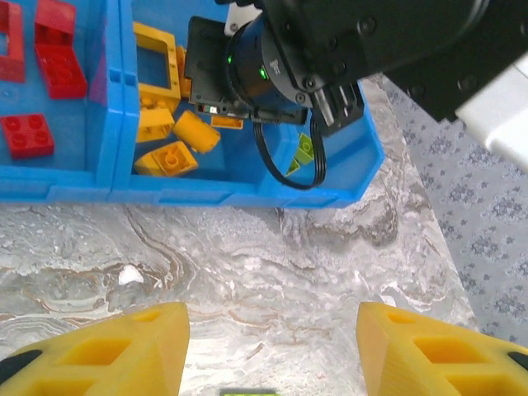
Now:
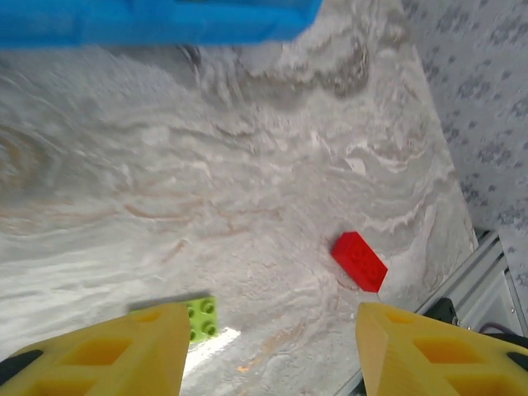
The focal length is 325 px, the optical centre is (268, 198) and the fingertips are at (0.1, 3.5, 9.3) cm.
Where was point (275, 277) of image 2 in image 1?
[324, 388]
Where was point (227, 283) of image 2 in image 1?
[288, 386]
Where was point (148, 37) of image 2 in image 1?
[259, 203]
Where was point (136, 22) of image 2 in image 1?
[255, 196]
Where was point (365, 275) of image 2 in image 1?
out of view
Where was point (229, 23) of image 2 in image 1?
[309, 197]
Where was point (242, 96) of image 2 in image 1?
[308, 241]
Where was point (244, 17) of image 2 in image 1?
[319, 195]
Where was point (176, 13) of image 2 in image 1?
[282, 193]
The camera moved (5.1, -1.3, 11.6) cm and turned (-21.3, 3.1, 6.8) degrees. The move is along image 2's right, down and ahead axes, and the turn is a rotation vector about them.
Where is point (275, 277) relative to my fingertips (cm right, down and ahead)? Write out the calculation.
Match in image 1: (324, 388)
Lens distortion: small
Corrected for the turn = (324, 388) rotated by (21.3, -3.1, -6.8) degrees = (313, 243)
Shift in x = 313 - 275 = 38 px
Pixels from centre = 313 - 268 = 45 px
Depth = (focal length * move right - pixels from centre * move ahead) / shift = (325 * 5.1 - 45 * 11.6) / 38 = (1657.5 - 522) / 38 = 1135.5 / 38 = 29.9 cm
Right of the camera = (x - centre x) * depth / focal length = (275 - 268) * 29.9 / 325 = 0.6 cm
Down from the camera = (y - centre y) * depth / focal length = (277 - 198) * 29.9 / 325 = 7.3 cm
From the fingertips = (right, down, depth) - fingertips = (0.6, 7.3, 29.9) - (0.1, 3.5, 9.3) = (0.5, 3.8, 20.6) cm
Is that point where the fingertips would close? no
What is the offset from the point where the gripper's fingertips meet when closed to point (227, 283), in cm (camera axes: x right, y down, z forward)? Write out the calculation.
Match in image 1: (288, 386)
Lens distortion: small
Corrected for the turn = (288, 386) rotated by (21.3, -3.1, -6.8) degrees = (282, 246)
Shift in x = 282 - 227 = 55 px
Pixels from centre = 282 - 268 = 14 px
Depth = (focal length * move right - pixels from centre * move ahead) / shift = (325 * 5.1 - 14 * 11.6) / 55 = (1657.5 - 162.4) / 55 = 1495.1 / 55 = 27.2 cm
Right of the camera = (x - centre x) * depth / focal length = (227 - 268) * 27.2 / 325 = -3.4 cm
Down from the camera = (y - centre y) * depth / focal length = (283 - 198) * 27.2 / 325 = 7.1 cm
From the fingertips = (right, down, depth) - fingertips = (-3.4, 7.1, 27.2) - (0.1, 3.5, 9.3) = (-3.5, 3.6, 17.9) cm
Is that point where the fingertips would close? no
